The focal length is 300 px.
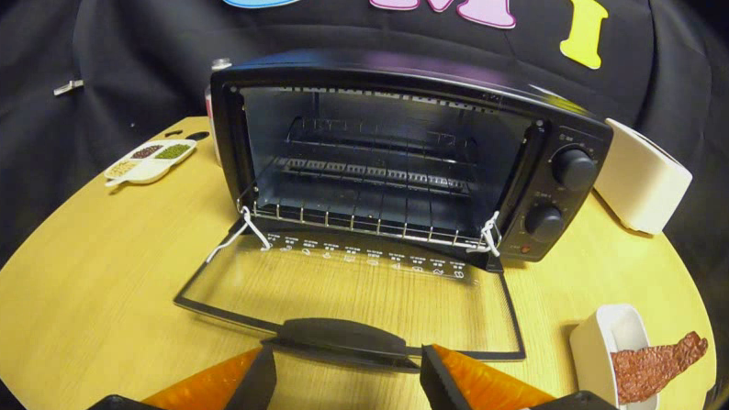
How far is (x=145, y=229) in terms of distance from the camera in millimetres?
317

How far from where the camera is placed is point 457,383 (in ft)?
0.31

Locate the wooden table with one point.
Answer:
(72,313)

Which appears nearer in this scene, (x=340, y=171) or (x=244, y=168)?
(x=244, y=168)

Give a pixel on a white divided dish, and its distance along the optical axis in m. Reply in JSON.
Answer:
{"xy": [151, 160], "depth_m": 0.434}

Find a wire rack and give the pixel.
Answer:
(366,225)

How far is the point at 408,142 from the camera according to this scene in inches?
15.67

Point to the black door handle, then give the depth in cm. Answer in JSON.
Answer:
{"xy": [342, 339], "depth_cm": 18.9}

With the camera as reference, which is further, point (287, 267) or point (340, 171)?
point (340, 171)

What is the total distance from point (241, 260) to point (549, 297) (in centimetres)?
32.7

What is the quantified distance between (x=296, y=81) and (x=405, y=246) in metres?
0.21

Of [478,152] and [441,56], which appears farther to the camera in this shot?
[441,56]

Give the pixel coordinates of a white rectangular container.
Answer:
(640, 177)

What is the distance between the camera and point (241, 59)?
2.074 feet

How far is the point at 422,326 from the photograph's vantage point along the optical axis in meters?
0.23

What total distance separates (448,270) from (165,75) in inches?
32.97

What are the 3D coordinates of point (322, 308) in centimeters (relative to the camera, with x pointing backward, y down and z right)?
(-24.5, 10.3, -3.6)

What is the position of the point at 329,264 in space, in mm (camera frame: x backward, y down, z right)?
(-289, 67, -35)

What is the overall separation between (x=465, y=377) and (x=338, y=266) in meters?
0.20

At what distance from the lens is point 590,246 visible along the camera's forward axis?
33.2 centimetres

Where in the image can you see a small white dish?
[600,349]

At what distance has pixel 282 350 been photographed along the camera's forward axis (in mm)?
202

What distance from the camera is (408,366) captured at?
19.1 centimetres
